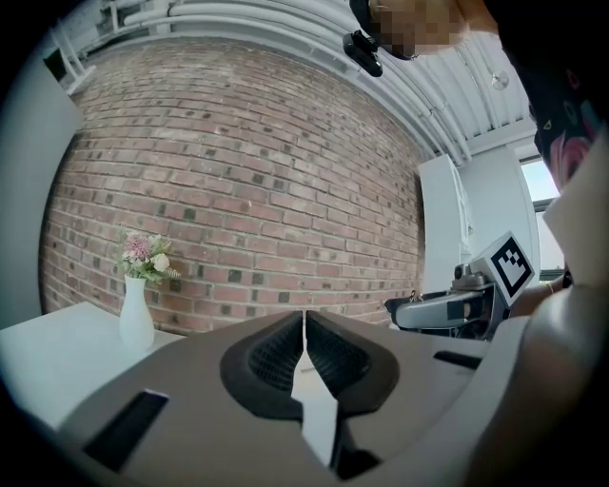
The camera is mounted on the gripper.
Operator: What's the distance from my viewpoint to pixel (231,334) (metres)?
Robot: I'd estimate 0.061 metres.
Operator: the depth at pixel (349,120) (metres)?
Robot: I'd say 0.755 metres.
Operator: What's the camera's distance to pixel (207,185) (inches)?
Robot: The camera is 17.1 inches from pixel (207,185).
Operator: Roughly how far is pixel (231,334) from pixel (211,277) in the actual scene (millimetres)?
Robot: About 461 millimetres apart.
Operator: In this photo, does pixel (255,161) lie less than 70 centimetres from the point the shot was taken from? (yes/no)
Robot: yes
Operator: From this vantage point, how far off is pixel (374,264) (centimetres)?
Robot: Pixel (374,264) sits about 72.5 centimetres away.
